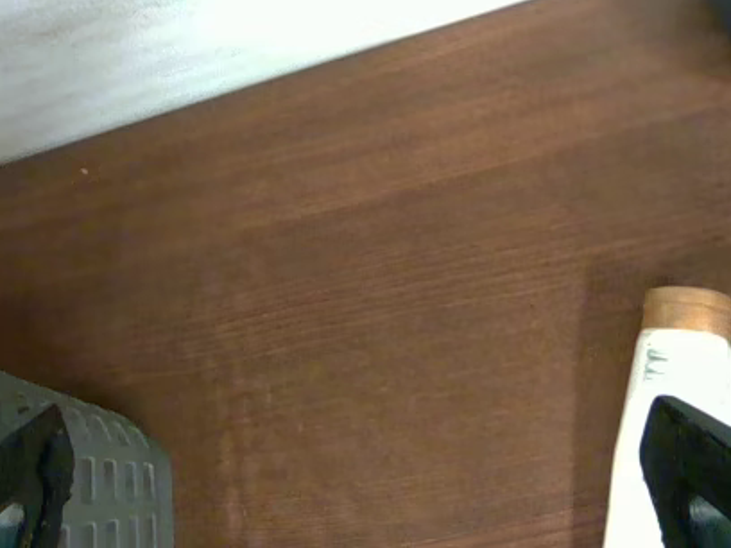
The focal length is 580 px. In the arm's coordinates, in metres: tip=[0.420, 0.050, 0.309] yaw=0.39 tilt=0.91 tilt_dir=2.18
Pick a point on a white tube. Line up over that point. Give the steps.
White tube: pixel (683, 359)
Going straight down, the gripper lands at: (486, 475)
Gap right in the picture ≈ 0.120 m
Gap up in the picture ≈ 0.060 m
Picture right, in the arm's axes = (cos(yaw), sin(yaw)) = (cos(0.39), sin(0.39)) = (0.925, 0.380)
Picture up, in the arm's axes = (-sin(yaw), cos(yaw)) = (-0.380, 0.925)
Move = gap right × picture right + gap up × picture up = 0.120 × (0.925, 0.380) + 0.060 × (-0.380, 0.925) = (0.088, 0.101) m
Target = tip + move = (0.420, 0.050) + (0.088, 0.101) = (0.508, 0.151) m
Length of the move = √(0.088² + 0.101²) = 0.134 m
Lined up before the move (within 0.02 m)? 0.134 ≥ 0.02, so no
